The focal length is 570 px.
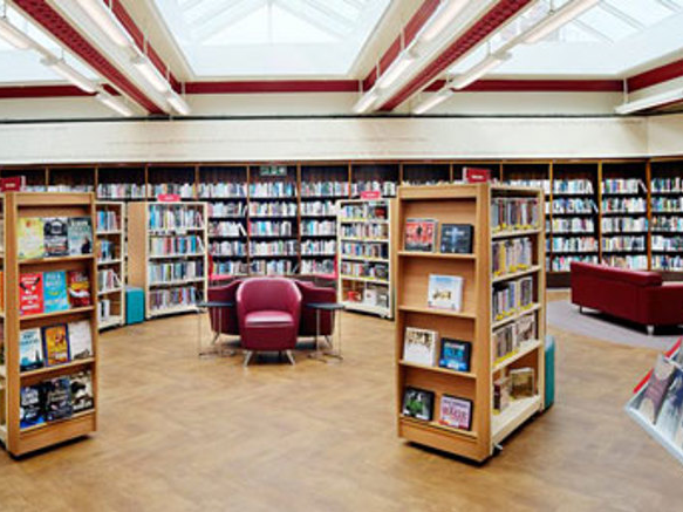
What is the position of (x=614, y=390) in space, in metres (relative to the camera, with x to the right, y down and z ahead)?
(2.57, 1.27, 5.24)

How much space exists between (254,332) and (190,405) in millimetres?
1476

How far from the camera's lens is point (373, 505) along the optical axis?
3.27 metres

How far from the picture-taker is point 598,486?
3.40 meters

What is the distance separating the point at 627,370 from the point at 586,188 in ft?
22.1

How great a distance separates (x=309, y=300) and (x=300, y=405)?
2.19 metres

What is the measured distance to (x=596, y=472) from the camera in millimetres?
3592

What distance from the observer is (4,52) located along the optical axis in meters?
11.3

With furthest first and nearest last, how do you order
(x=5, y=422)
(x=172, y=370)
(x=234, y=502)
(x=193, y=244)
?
(x=193, y=244) → (x=172, y=370) → (x=5, y=422) → (x=234, y=502)

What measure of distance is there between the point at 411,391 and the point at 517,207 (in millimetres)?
1648

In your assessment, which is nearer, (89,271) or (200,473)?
(200,473)

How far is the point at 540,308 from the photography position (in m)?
4.80

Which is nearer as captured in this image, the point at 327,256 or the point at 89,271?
the point at 89,271

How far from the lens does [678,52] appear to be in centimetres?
950

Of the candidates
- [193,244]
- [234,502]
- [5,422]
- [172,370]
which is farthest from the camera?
[193,244]

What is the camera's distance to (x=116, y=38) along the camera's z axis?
6152mm

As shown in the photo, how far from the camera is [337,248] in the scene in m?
10.2

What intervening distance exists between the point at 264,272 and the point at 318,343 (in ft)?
14.6

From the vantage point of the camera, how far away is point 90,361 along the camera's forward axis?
4.39 metres

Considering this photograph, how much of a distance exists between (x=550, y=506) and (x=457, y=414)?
92 cm

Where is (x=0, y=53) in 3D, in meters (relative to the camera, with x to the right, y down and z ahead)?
(-6.55, -3.90, 11.26)

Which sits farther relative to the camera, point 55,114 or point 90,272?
point 55,114

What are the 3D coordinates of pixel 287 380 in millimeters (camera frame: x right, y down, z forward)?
(-547, 1270, 5855)
